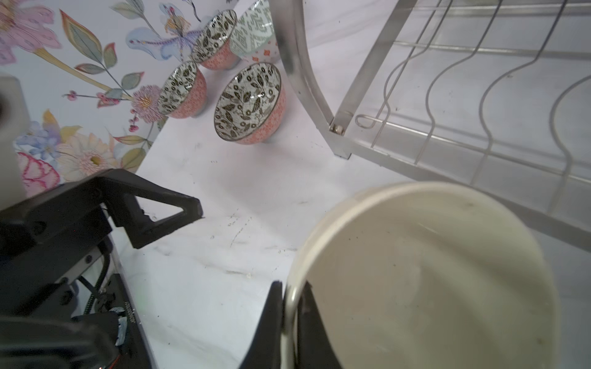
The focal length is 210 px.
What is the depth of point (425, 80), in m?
0.227
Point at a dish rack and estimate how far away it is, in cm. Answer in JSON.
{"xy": [466, 103], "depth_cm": 20.0}
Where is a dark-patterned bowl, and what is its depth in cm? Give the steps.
Pixel: (251, 103)
Endpoints: (242, 144), (260, 63)
Size in the image = sqrt((260 - 242)^2 + (144 - 63)^2) = 83 px
True size ≈ 12.0 cm
Distance = focal length * true size / size in the image = 210 * 12.0 / 83 = 30.4 cm
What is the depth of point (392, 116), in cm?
23.3
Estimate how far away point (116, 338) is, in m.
0.316
